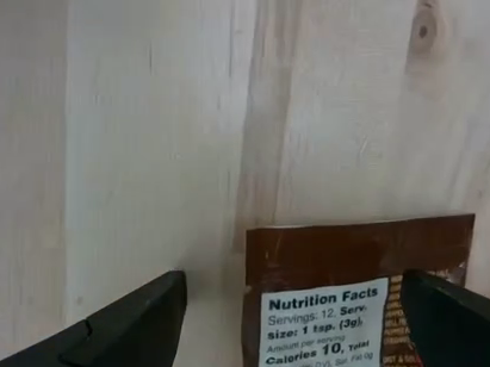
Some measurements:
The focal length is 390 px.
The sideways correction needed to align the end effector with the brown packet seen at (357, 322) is 1.7 centimetres to the right.
